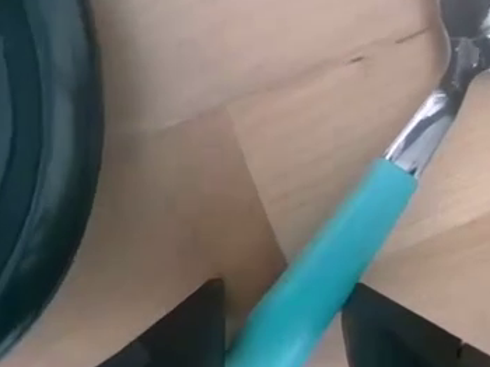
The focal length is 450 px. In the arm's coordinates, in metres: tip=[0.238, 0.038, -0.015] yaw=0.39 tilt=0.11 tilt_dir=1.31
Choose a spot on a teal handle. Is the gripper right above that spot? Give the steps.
Teal handle: pixel (289, 321)
Where the gripper would land: (285, 296)
Gap right in the picture ≈ -0.001 m
Gap up in the picture ≈ -0.001 m
Picture right, in the arm's axes = (cos(yaw), sin(yaw)) = (cos(0.39), sin(0.39)) = (0.925, 0.380)
Picture up, in the arm's axes = (-sin(yaw), cos(yaw)) = (-0.380, 0.925)
Move = gap right × picture right + gap up × picture up = -0.001 × (0.925, 0.380) + (-0.001) × (-0.380, 0.925) = (-0.001, -0.001) m
New position = tip + move = (0.238, 0.038) + (-0.001, -0.001) = (0.237, 0.037) m
Length of the move = √((-0.001)² + (-0.001)²) = 0.001 m
Lined up (within 0.02 m)? 0.001 < 0.02, so yes
